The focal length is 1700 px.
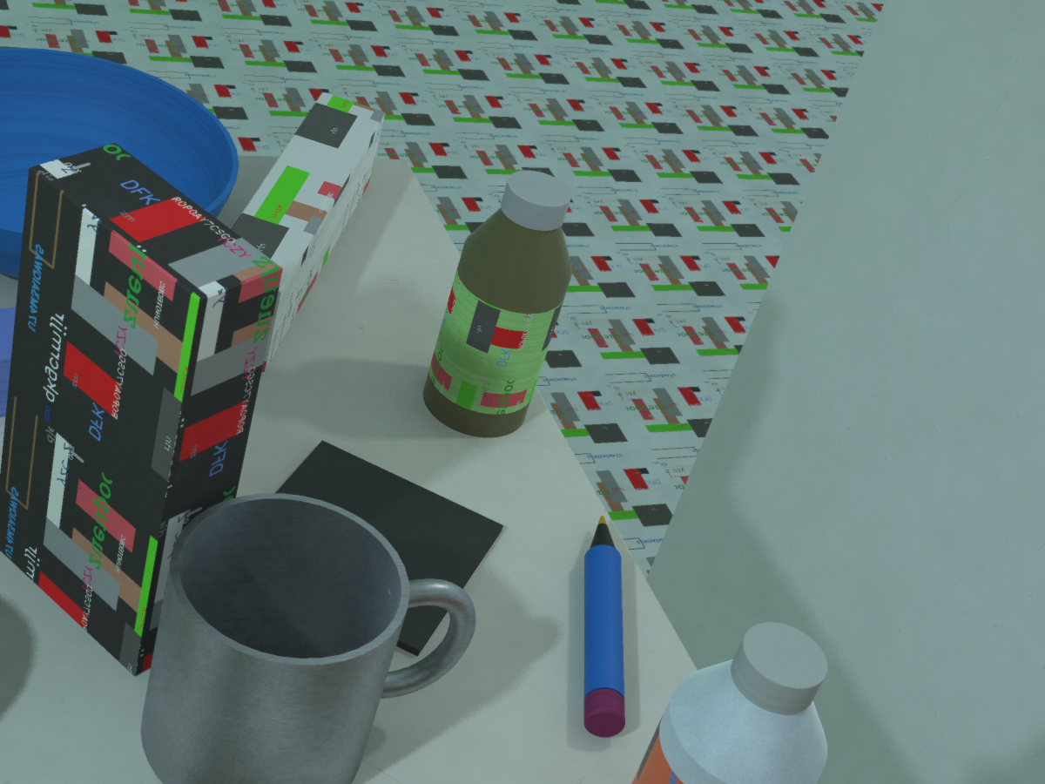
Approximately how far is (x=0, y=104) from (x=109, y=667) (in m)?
0.369

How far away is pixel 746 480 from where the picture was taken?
125.6 cm

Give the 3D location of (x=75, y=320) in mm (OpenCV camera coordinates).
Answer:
(-157, -25, 598)

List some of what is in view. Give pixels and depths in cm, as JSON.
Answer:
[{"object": "mug", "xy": [290, 608], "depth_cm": 66.3}, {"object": "marker", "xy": [603, 637], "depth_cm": 71.5}]

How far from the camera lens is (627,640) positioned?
2.432 ft

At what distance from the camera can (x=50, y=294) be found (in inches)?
23.72

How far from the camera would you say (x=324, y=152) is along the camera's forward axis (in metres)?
0.902

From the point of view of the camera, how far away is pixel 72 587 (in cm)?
66.2

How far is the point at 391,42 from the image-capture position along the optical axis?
113.68 inches

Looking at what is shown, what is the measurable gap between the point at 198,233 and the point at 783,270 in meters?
0.691

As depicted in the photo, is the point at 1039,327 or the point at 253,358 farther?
the point at 1039,327

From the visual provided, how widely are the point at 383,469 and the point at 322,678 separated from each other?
0.218 metres

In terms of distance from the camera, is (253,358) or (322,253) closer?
(253,358)

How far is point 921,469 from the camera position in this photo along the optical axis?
107.5cm

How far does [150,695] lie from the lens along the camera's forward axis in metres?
0.618

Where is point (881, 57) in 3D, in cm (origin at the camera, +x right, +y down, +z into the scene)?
(23.1, -21.6, 109.5)

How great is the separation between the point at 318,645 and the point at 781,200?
222.5cm

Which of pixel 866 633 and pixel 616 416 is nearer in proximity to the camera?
pixel 866 633
